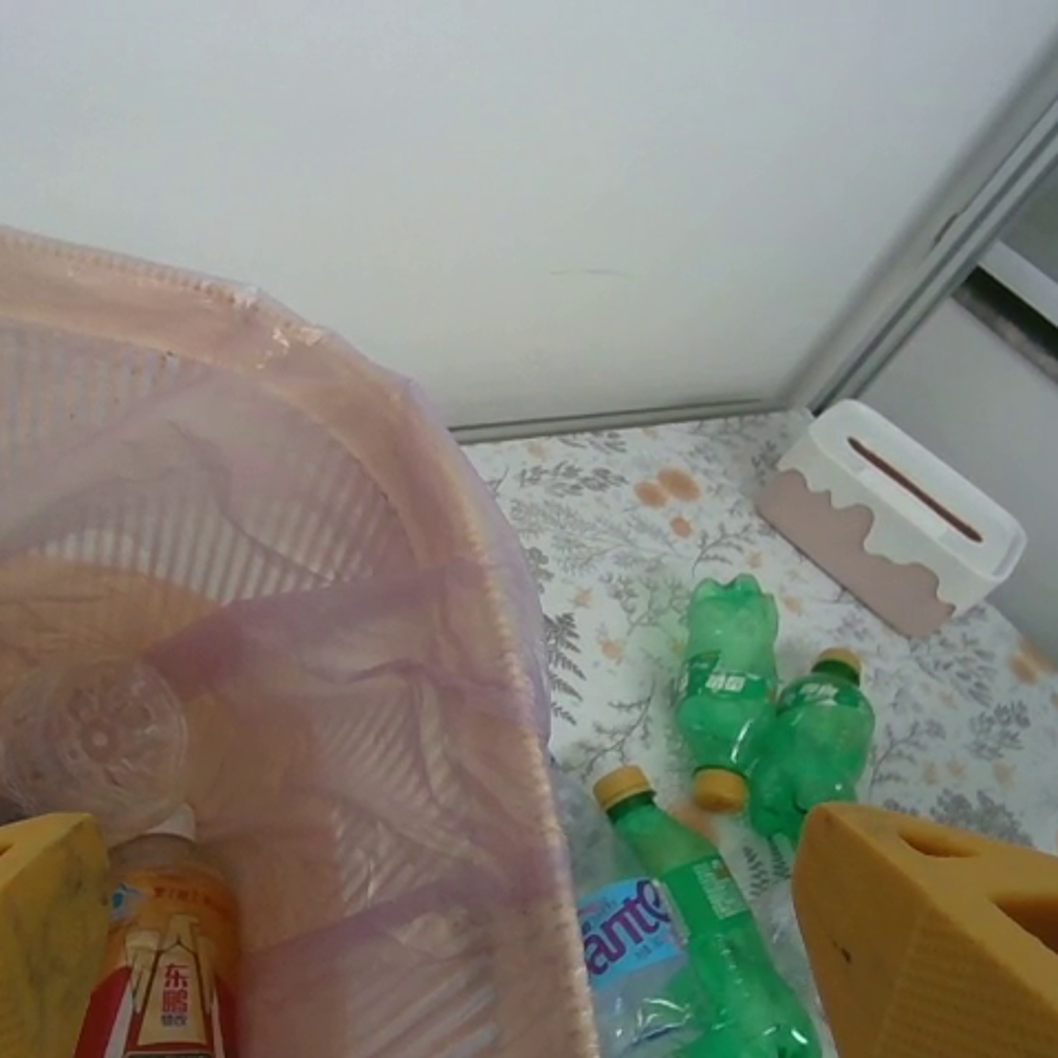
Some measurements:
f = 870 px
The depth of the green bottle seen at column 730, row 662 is 22 inches.
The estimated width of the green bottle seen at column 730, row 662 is 2 inches.
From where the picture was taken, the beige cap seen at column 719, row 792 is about 20 inches away.
